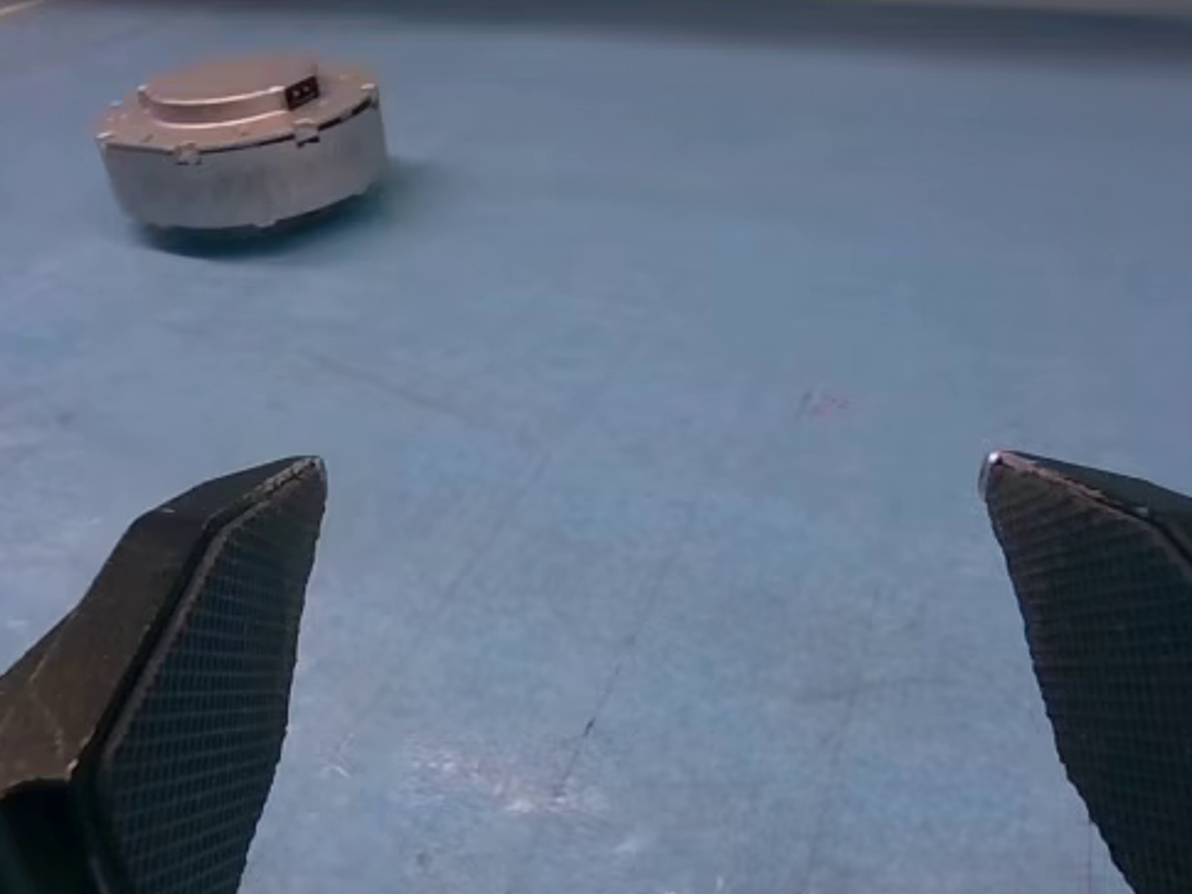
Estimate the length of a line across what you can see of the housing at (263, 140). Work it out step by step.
Actual size ≈ 9.3 cm
Edge pixels: (105, 164), (383, 123)
Size in the image = √((383 − 105)² + (164 − 123)²) = 281 px
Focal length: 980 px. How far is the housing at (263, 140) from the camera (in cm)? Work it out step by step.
Depth = focal length × actual size / size in the image = 980 × 9.3 / 281 = 32.4 cm
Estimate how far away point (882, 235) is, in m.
0.309
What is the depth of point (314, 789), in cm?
15.4
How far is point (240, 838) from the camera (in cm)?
7.9
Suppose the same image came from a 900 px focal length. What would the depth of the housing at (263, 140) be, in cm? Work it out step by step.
Depth = focal length × actual size / size in the image = 900 × 9.3 / 281 = 29.8 cm
